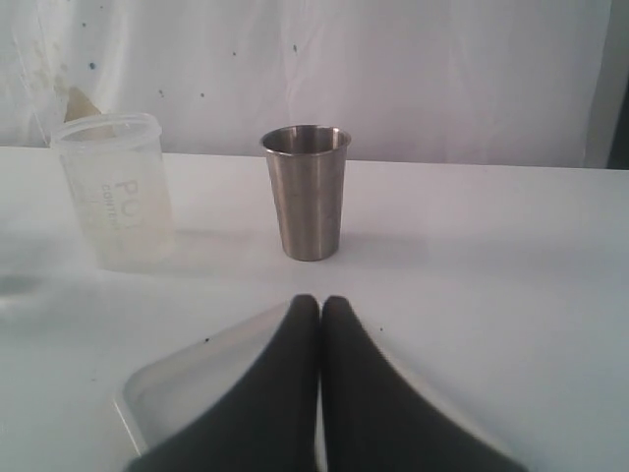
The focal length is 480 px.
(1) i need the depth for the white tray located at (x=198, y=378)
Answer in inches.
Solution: About 14.3 in.
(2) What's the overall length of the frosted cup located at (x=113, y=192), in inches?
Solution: About 6.4 in.
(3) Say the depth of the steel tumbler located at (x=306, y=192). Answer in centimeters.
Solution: About 45.4 cm.
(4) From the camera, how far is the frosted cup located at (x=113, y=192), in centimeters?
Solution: About 45.9 cm.
